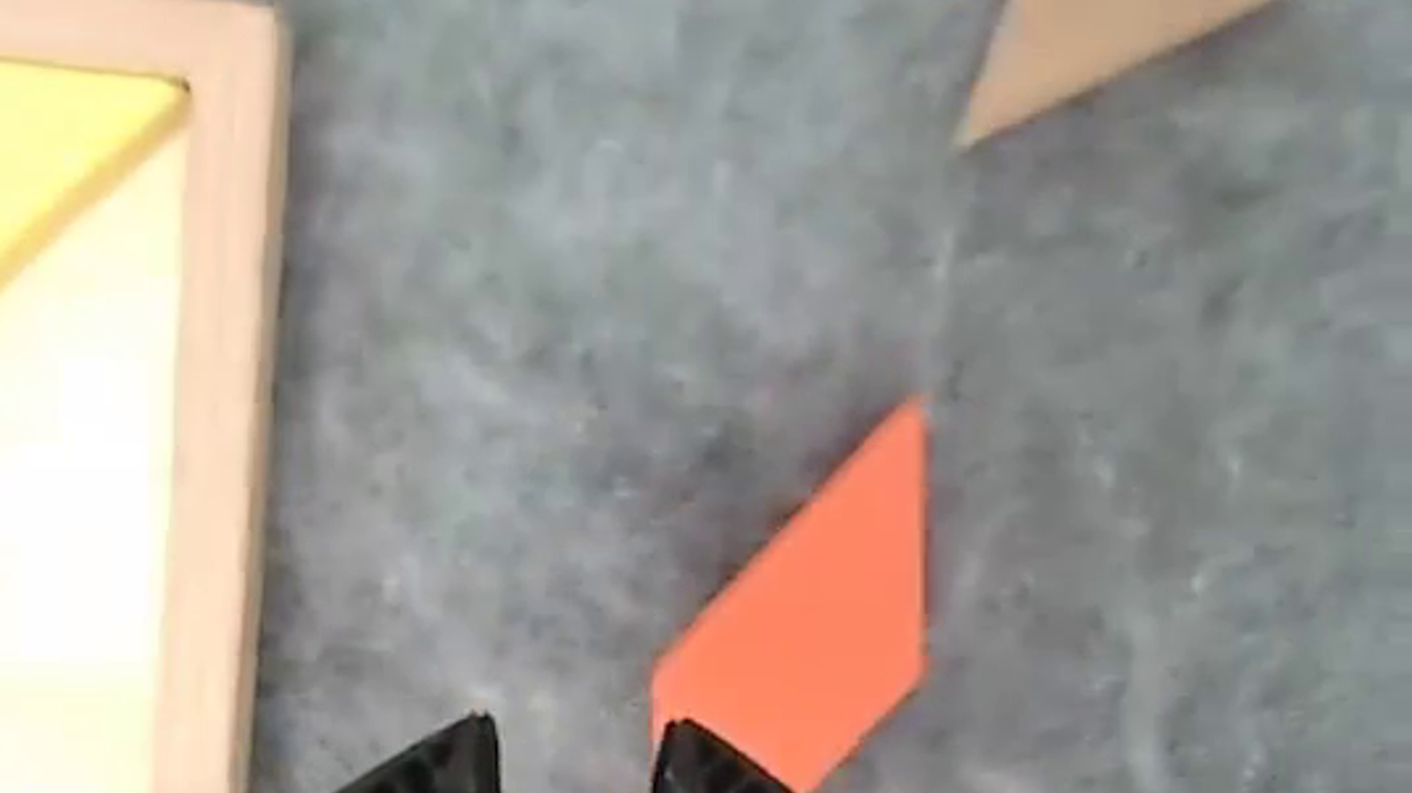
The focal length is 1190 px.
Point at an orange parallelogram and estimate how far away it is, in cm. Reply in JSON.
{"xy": [804, 630], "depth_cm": 15.8}
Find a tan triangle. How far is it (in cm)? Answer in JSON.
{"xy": [1123, 3], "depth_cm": 14.7}
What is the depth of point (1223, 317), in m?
0.155
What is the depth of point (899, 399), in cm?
15.6
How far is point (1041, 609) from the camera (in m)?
0.161
